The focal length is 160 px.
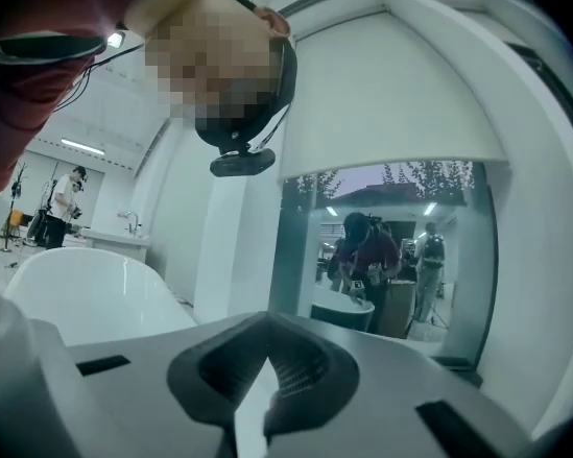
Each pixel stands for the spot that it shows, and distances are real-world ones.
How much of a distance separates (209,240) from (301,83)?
0.901 metres

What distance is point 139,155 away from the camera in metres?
2.407

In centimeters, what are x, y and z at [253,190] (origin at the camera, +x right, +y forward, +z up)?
(-10.8, 50.6, 12.7)

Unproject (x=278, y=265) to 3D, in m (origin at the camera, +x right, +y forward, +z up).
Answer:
(-0.043, 0.832, -0.195)

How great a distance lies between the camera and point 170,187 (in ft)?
4.362

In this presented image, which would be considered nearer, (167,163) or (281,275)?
(281,275)

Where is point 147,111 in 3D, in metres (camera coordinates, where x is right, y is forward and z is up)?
(-2.086, 1.587, 1.846)

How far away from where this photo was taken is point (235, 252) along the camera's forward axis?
1.464 feet

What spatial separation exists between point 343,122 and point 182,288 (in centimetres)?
117.9

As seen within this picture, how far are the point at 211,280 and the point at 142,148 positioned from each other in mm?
3688

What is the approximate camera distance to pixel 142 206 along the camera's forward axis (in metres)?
1.347

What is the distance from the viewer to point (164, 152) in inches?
59.30

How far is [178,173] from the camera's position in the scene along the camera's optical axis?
1.274 meters

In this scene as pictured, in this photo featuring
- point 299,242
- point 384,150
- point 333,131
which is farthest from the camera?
point 299,242

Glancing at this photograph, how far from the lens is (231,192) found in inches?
20.08

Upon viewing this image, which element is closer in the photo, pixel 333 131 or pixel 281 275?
pixel 333 131

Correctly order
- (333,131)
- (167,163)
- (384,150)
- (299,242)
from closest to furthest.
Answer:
(384,150) → (333,131) → (299,242) → (167,163)

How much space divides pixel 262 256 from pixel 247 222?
5.33 inches

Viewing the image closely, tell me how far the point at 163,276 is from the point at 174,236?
0.344 m

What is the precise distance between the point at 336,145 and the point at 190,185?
1.047 meters

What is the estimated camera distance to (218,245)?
49.1cm

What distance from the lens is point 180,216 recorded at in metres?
1.033

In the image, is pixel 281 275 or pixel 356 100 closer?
pixel 356 100
